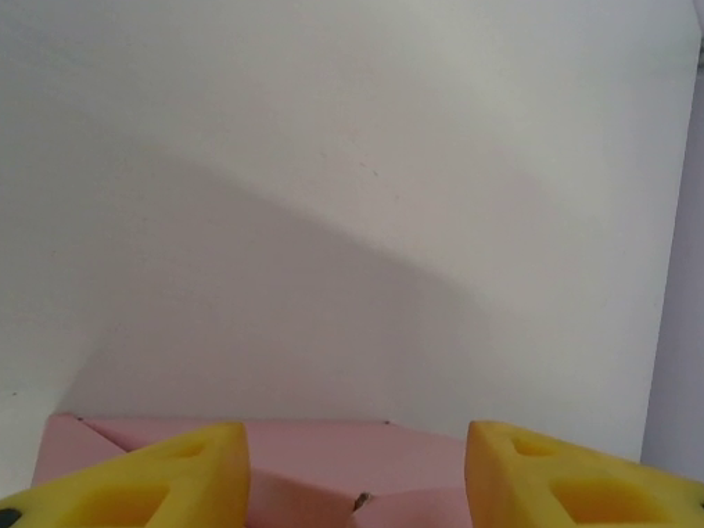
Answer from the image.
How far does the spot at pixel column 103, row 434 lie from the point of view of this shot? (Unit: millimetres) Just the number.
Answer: 141
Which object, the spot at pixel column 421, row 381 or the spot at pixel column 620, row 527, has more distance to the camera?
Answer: spot at pixel column 421, row 381
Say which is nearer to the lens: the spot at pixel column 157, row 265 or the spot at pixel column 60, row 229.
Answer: spot at pixel column 60, row 229
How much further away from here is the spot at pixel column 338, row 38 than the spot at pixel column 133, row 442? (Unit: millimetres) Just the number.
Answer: 74
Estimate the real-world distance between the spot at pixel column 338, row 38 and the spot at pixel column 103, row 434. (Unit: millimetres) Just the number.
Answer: 161
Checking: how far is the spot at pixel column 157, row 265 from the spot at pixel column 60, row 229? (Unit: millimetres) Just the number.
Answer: 30
